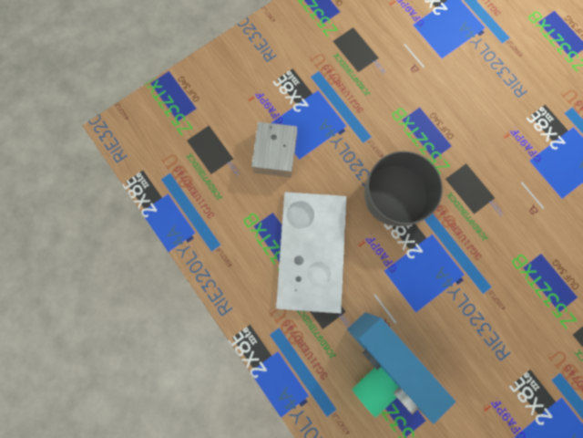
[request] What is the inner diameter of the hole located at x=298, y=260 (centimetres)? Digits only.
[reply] 1.5
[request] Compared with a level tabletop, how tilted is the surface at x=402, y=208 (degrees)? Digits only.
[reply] 0
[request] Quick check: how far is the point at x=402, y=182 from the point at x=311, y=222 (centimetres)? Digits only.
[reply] 16.3
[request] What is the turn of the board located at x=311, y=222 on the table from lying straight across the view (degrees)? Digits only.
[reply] 86
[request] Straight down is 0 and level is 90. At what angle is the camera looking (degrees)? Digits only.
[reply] 9
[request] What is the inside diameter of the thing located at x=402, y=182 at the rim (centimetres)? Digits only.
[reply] 10.8
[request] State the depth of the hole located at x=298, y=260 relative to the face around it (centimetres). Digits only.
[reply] 1.0
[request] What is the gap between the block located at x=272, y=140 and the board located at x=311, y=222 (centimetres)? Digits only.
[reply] 2.8
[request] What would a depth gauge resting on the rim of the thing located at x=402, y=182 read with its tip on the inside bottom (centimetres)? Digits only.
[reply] 5.4
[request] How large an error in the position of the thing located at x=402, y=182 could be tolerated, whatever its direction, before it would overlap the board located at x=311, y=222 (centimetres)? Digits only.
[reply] 2.9
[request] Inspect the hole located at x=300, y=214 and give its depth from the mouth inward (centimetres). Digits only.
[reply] 0.9
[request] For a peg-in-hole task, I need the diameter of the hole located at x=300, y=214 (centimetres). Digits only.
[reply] 4.4
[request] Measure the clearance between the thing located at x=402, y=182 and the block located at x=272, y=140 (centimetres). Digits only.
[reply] 11.7
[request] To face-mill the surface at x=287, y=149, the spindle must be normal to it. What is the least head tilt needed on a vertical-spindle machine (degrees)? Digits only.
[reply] 2
